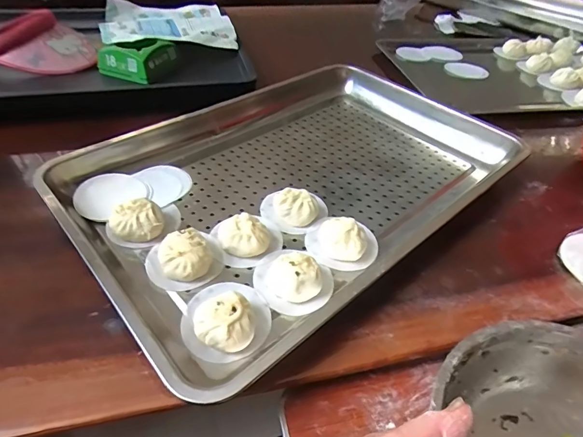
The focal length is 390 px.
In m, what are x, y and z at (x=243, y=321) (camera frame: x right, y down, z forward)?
(-0.043, 0.094, 0.351)

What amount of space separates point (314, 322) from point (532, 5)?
1.673 metres

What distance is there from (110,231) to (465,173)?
498 millimetres

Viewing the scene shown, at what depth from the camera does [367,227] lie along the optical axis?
1.584 feet

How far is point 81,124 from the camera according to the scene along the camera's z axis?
0.598m

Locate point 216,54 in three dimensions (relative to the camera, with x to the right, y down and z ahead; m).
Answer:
(-0.142, -0.310, 0.730)

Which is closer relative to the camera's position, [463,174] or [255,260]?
[255,260]

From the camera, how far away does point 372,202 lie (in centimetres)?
52.3

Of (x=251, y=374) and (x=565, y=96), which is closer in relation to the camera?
(x=251, y=374)

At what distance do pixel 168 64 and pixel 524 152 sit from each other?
59.1 cm

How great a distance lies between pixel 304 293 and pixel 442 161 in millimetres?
342

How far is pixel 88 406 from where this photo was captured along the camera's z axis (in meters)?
0.323

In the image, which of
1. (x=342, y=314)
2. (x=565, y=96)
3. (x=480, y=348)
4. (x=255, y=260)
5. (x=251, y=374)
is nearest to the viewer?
(x=251, y=374)

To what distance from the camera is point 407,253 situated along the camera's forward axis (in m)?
0.407

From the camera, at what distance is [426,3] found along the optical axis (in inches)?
49.86

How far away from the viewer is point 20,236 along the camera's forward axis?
466mm

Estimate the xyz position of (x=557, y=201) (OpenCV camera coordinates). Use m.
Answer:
(0.384, -0.024, 0.557)

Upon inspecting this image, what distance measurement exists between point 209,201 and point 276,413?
0.875ft

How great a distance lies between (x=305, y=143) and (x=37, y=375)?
455 mm

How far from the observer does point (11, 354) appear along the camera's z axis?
0.351 m

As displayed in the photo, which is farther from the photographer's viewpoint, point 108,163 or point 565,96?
point 565,96

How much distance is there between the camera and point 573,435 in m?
0.357

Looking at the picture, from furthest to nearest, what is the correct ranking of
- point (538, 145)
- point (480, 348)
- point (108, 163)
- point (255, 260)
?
point (538, 145)
point (108, 163)
point (255, 260)
point (480, 348)
